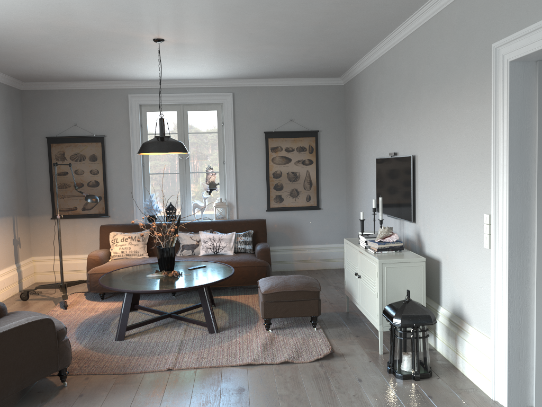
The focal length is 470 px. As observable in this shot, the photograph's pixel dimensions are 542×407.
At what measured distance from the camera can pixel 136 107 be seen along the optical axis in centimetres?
651

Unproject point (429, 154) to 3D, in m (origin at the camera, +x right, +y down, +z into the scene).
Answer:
(1.31, -0.38, 3.88)

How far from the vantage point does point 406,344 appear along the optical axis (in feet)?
10.7

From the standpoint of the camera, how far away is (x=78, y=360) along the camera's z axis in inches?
147

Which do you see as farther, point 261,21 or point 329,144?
point 329,144

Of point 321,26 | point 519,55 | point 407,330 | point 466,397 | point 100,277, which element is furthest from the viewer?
point 100,277

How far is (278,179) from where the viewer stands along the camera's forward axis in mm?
6707

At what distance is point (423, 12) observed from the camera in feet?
12.5

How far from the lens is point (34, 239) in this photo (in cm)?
654

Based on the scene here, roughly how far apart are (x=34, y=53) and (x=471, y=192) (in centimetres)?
439

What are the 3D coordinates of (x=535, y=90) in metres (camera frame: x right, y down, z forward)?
(1.54, -0.64, 2.73)

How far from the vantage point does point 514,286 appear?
2.80 metres

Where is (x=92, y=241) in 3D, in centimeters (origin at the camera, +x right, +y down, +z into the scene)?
(-251, 58, 660)

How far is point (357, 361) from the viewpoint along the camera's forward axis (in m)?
3.60

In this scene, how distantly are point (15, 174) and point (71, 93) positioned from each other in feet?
4.31

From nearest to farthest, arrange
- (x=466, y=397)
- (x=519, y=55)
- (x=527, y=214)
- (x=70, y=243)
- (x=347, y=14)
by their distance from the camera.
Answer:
(x=519, y=55) → (x=527, y=214) → (x=466, y=397) → (x=347, y=14) → (x=70, y=243)

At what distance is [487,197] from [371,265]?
44.8 inches

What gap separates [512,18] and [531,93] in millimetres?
440

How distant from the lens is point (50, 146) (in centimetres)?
642

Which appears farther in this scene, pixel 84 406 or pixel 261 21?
pixel 261 21

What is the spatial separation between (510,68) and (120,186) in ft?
17.2

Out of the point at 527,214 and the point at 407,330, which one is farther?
the point at 407,330

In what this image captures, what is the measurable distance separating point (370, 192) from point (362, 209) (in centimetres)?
43
